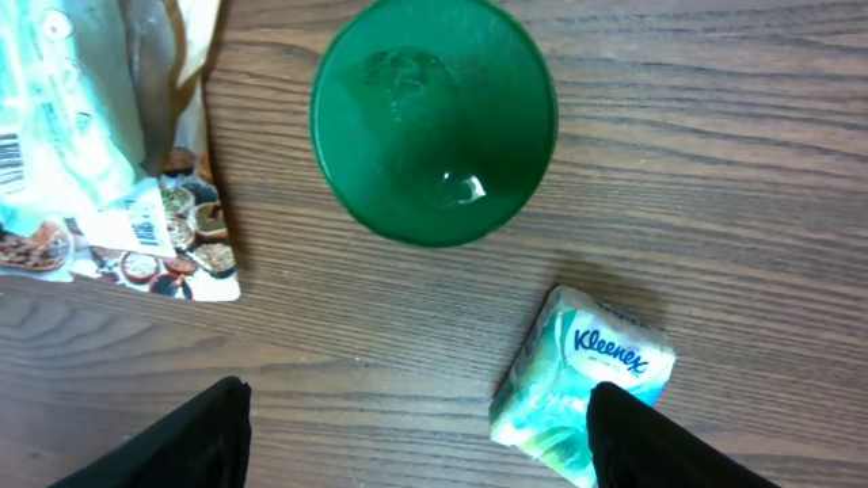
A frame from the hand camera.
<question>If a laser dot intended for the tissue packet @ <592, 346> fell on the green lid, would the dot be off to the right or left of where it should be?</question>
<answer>left</answer>
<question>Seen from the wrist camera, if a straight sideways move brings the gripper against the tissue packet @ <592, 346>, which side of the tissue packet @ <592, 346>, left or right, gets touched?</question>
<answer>left</answer>
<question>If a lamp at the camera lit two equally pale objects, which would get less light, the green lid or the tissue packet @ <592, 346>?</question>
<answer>the tissue packet</answer>
